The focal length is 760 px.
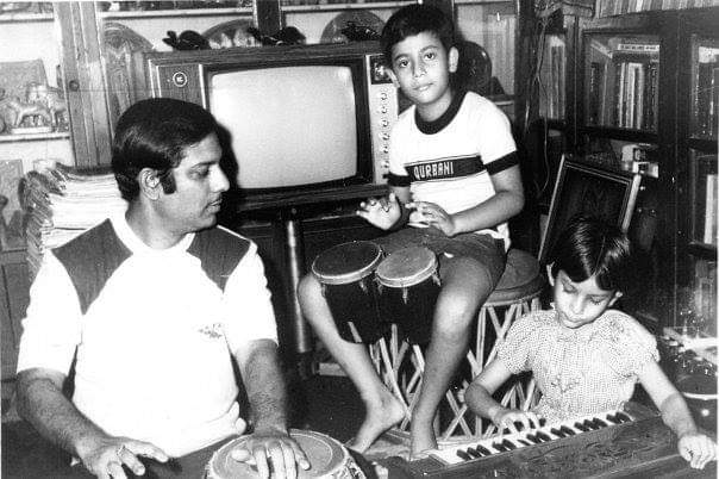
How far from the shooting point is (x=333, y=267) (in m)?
2.46

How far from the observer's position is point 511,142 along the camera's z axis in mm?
2617

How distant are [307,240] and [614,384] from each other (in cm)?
179

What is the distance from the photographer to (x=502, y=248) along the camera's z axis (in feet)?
8.63

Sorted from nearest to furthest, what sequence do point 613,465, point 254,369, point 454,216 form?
point 613,465 < point 254,369 < point 454,216

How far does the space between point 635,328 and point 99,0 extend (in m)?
2.62

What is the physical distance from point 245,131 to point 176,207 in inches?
50.5

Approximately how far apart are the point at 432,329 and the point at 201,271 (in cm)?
80

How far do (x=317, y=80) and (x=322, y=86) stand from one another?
0.03m

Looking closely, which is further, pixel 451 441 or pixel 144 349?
pixel 451 441

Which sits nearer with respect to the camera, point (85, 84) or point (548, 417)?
point (548, 417)

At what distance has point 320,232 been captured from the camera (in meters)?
3.51

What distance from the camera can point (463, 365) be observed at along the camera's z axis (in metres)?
2.81

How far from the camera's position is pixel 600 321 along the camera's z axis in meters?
2.04

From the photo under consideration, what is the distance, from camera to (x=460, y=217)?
2.47m

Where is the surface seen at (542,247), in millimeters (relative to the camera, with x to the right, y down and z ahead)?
(843, 36, 3527)

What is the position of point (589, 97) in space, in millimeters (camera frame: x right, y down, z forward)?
(1048, -647, 3477)

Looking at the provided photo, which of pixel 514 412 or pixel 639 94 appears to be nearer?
pixel 514 412

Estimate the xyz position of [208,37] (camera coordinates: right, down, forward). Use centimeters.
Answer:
(-74, -100, 378)

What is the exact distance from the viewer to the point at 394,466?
62.1 inches

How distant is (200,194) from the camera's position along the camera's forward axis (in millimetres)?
1909

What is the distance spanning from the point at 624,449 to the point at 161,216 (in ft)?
3.94

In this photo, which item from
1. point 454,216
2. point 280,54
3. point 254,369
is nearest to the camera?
point 254,369
